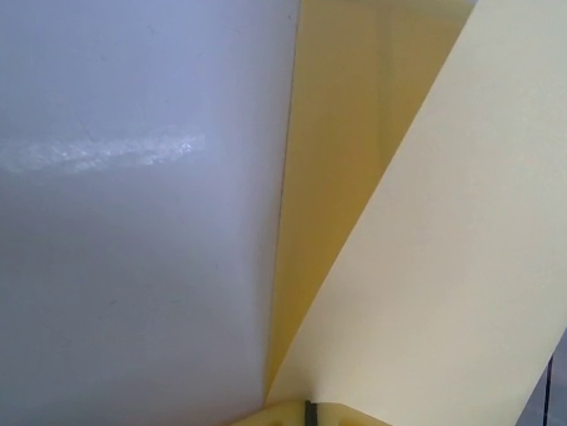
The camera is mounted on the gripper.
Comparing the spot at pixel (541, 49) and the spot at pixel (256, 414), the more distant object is the spot at pixel (541, 49).
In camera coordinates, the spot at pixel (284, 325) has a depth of 9 centimeters.
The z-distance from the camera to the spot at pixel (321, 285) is 9 centimeters.
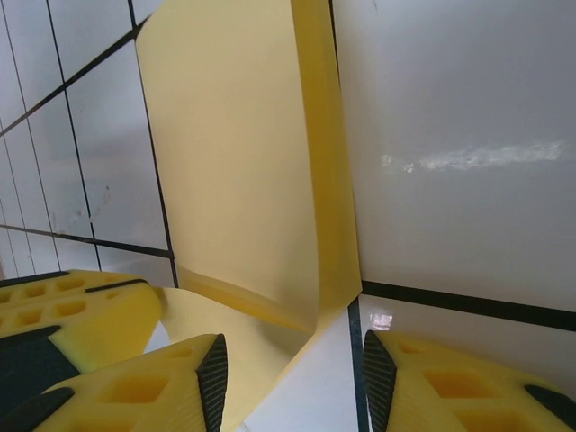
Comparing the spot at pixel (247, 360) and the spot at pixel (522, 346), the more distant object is the spot at pixel (247, 360).
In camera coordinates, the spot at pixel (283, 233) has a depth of 10 centimeters.
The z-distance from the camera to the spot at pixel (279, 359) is 11 centimeters.
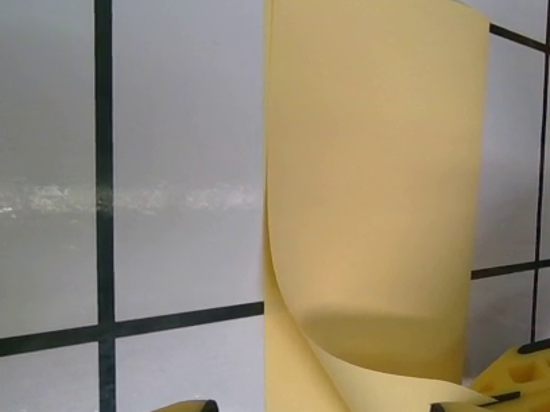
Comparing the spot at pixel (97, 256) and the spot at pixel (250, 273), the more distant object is the spot at pixel (250, 273).
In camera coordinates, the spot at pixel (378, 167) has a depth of 18 centimeters.
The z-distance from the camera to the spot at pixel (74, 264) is 12 centimeters.
